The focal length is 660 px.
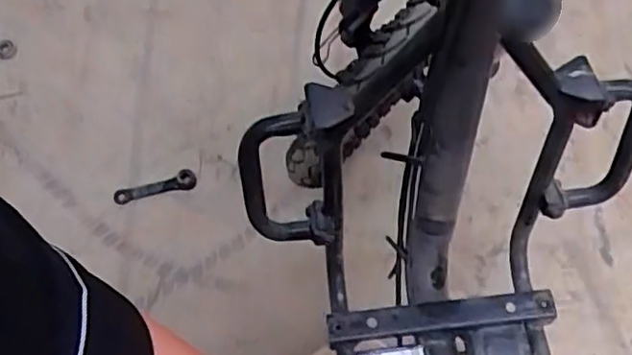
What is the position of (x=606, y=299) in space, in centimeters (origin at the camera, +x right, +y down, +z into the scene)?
(41.0, 17.3, 92.8)

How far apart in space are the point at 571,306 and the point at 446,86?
566mm

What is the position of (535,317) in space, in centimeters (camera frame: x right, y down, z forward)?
(22.2, 14.2, 66.6)

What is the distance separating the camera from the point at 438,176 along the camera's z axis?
57.4 centimetres

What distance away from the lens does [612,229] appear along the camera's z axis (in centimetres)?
97.7

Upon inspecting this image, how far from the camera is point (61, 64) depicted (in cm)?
104.9

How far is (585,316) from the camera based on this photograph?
3.027 ft

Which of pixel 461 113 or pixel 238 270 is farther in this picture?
pixel 238 270

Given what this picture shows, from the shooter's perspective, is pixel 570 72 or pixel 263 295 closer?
pixel 570 72

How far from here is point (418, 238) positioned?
661mm

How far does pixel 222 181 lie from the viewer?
0.98 metres

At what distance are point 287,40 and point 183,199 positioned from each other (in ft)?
1.05

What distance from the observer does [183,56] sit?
1.08 meters

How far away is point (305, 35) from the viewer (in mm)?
1084

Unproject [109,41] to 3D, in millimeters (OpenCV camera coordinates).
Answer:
(-337, -221, 1069)

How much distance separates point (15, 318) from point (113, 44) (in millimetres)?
855

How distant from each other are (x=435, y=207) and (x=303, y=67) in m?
0.52

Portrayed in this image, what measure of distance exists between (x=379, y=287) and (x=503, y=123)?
0.32 m

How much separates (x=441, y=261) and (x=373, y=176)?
36.1cm

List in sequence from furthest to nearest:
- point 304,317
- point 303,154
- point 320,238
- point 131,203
1. point 131,203
2. point 304,317
3. point 303,154
4. point 320,238

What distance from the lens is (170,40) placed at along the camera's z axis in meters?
1.09

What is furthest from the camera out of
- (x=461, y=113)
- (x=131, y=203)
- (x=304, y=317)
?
(x=131, y=203)

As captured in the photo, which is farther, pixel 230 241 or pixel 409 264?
pixel 230 241
